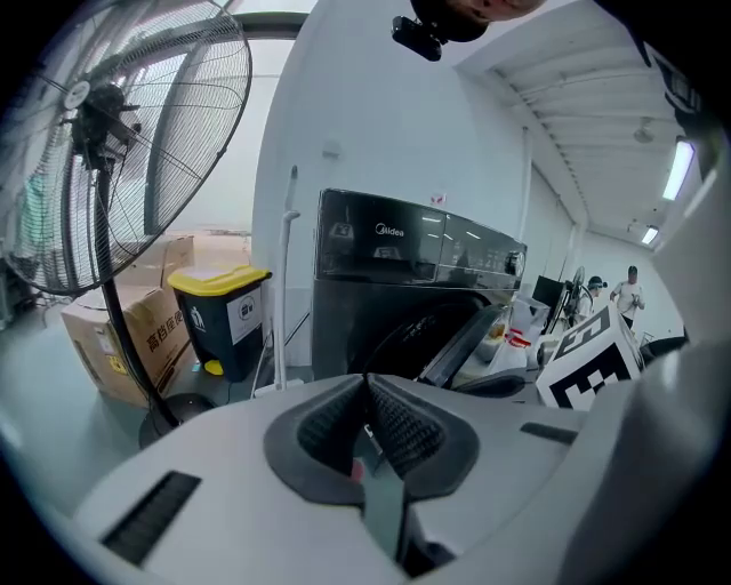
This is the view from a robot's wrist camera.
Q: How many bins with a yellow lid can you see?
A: There is one bin with a yellow lid.
Q: Which of these two is further from the camera: the spot at (383,150), the machine near (411,263)?
A: spot at (383,150)
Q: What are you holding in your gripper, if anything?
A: Nothing that can be seen
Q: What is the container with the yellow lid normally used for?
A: Holding rubbish
